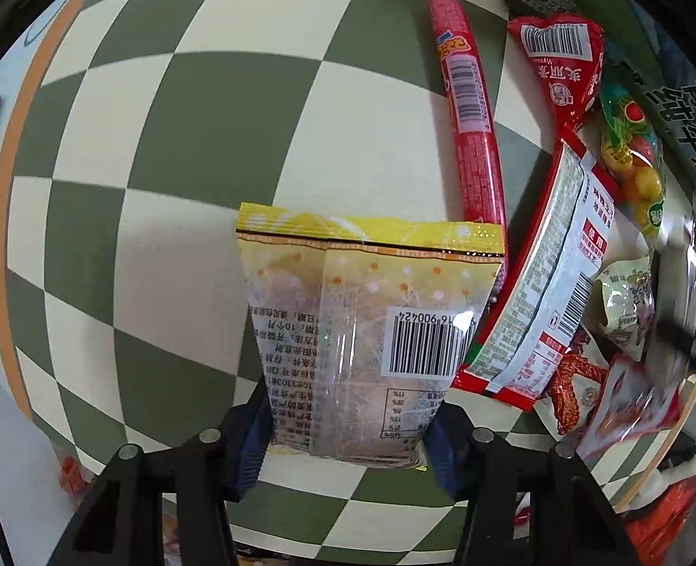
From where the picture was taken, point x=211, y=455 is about 6cm away.
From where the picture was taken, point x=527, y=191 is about 11cm away.
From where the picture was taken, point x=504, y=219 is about 10cm away.
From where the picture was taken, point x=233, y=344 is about 12cm away.
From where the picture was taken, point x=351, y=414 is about 8cm away.
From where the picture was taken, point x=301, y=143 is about 10cm away.
